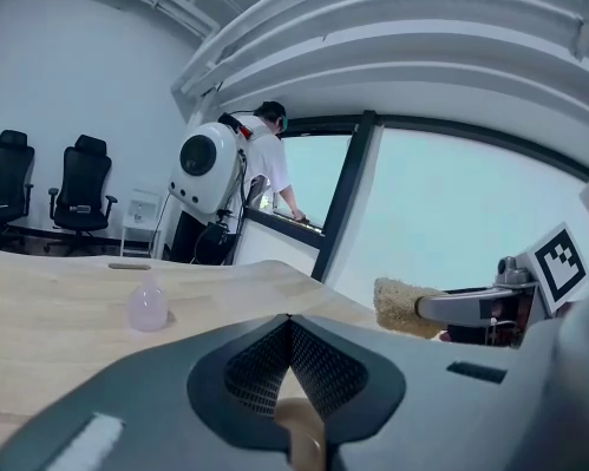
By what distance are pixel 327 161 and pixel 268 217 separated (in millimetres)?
636

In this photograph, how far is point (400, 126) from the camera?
0.909 meters

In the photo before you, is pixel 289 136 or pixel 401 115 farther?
pixel 289 136

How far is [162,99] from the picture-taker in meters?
1.438

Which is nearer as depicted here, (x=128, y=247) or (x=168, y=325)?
(x=168, y=325)

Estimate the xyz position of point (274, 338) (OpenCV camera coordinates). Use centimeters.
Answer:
(-1.0, 5.3, 8.5)

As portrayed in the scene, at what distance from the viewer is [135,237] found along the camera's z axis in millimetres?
1630

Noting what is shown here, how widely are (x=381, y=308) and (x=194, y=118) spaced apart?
2.270 meters

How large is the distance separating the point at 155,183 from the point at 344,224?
7.002ft

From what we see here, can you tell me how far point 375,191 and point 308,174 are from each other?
524 millimetres

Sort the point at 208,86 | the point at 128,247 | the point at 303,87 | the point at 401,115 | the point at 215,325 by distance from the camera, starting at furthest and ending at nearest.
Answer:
1. the point at 128,247
2. the point at 208,86
3. the point at 303,87
4. the point at 401,115
5. the point at 215,325

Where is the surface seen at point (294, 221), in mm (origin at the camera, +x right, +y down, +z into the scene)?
(0, -105, 1311)

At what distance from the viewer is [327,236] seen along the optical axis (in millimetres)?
1070

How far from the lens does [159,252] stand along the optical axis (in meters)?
1.699

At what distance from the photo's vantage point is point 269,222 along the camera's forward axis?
1.414 meters

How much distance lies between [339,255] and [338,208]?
30.2 cm

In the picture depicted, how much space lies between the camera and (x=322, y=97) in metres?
0.981

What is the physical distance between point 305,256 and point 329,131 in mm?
930

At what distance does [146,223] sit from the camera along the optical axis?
1.577 metres

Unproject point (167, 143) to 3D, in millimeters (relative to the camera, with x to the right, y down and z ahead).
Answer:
(-1521, -1093, 1690)

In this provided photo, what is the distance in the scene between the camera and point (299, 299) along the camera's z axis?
58.0 cm

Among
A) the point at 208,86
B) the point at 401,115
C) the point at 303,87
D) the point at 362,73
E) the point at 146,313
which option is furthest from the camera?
the point at 208,86

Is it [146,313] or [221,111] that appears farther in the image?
[221,111]
